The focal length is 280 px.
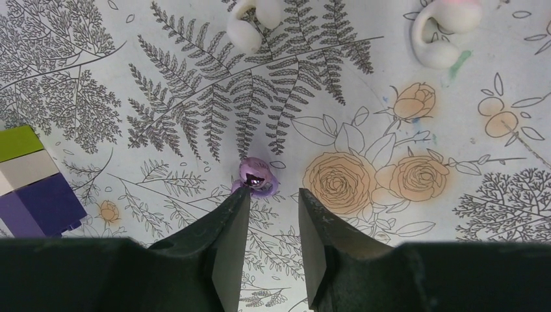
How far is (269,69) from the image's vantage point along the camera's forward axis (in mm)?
144

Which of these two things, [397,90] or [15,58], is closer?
[397,90]

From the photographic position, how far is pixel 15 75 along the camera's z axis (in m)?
0.189

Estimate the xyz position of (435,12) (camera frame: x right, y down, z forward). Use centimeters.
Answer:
(6.4, -5.9, 11.2)

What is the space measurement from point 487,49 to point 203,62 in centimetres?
13.4

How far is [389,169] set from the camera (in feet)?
0.480

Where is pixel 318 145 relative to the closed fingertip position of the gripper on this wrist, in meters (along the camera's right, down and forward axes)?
(0.024, -0.026, 0.002)

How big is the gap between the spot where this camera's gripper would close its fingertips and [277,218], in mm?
31

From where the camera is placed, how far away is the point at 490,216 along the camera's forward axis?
0.463 ft

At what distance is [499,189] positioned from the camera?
0.136 metres

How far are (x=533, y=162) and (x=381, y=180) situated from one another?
0.067 m

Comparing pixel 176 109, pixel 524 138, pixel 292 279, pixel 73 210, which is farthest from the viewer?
pixel 73 210

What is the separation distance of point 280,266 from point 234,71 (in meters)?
0.127

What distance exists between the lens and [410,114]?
134mm

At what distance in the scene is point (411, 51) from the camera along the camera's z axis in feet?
0.410

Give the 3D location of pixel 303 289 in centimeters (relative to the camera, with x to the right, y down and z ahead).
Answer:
(1.8, 8.9, 18.9)

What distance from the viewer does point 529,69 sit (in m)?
0.116

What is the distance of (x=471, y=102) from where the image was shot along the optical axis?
0.413 ft

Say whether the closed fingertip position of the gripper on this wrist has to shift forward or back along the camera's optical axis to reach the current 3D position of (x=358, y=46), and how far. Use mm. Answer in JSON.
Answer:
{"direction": "back", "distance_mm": 19}

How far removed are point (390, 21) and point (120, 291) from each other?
0.137 meters

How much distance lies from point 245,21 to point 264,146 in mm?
65

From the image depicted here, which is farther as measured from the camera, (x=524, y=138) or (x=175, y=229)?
(x=175, y=229)

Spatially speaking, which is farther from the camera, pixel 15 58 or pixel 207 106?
pixel 15 58

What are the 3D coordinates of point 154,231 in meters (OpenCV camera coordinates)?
(-0.090, 0.053, 0.206)

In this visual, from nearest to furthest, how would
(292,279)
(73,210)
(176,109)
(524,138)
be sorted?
(524,138)
(176,109)
(292,279)
(73,210)

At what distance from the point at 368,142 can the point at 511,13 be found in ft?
0.248

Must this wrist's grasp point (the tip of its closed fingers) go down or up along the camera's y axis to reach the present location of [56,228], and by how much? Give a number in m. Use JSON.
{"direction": "down", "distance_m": 0.031}
